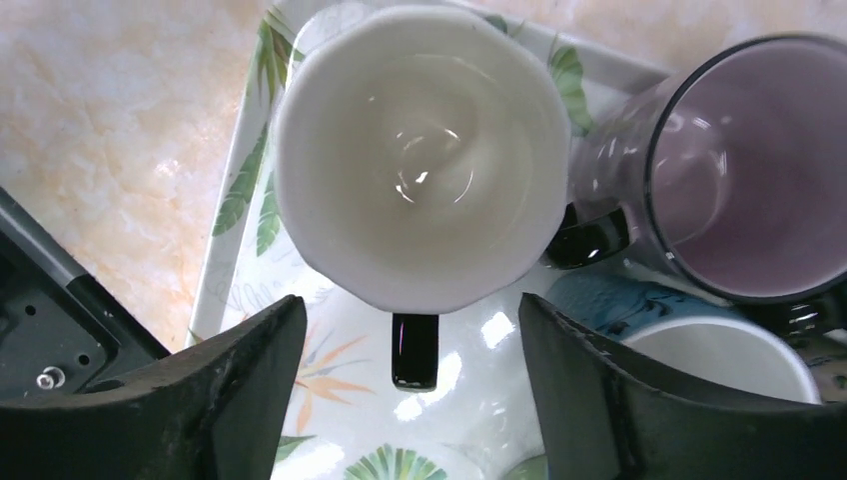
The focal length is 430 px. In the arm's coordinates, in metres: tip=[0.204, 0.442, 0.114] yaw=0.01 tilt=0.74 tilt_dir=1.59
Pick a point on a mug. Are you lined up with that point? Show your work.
Mug: pixel (707, 182)
Spot straight below the gripper: (412, 302)
Error right in the picture ≈ 0.149 m
Error up in the picture ≈ 0.043 m
Picture right, in the arm's axes = (cos(yaw), sin(yaw)) = (cos(0.01), sin(0.01)) = (1.000, 0.010)
Picture up, in the arm's axes = (-sin(yaw), cos(yaw)) = (-0.010, 1.000)
Move = error right × picture right + error up × picture up = 0.149 × (1.000, 0.010) + 0.043 × (-0.010, 1.000) = (0.149, 0.044) m
Goal = tip + move = (0.204, 0.442) + (0.149, 0.044) = (0.353, 0.486) m
Distance to move = √(0.149² + 0.044²) = 0.155 m
Lined up (within 0.02 m)? 0.155 ≥ 0.02, so no
